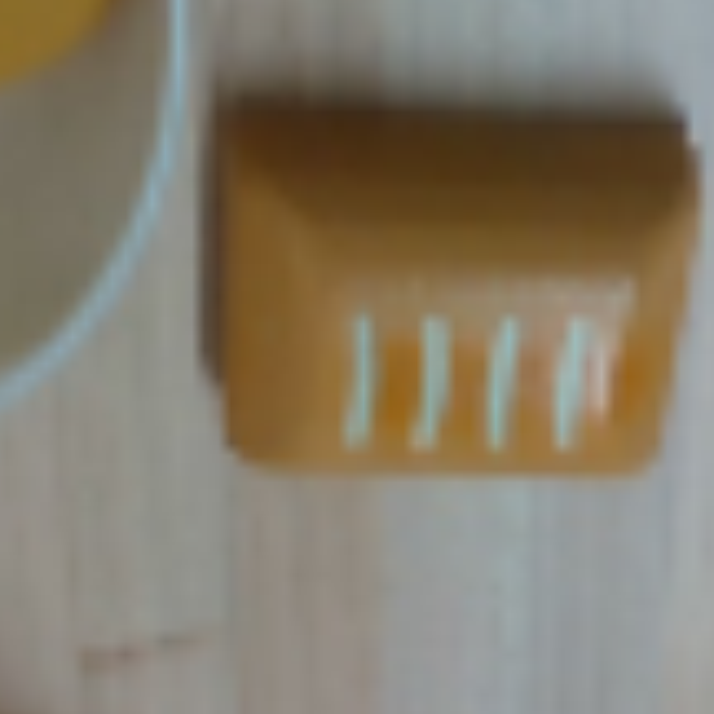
Of the surface at (271, 548) and the bread @ (456, 284), which is a longer way from the camera?
=> The surface at (271, 548)
The surface at (522, 33) or the surface at (19, 601): which one is nearer the camera?
=> The surface at (522, 33)
Please compute the straight-line distance between the surface at (495, 59) and the surface at (456, 363).
=> 2 inches
How far into the scene is the surface at (363, 390), counting from the camera?
=> 12 inches
distance camera the surface at (152, 59)
=> 12 inches
What is the depth value of the surface at (456, 363)?
=> 12 inches
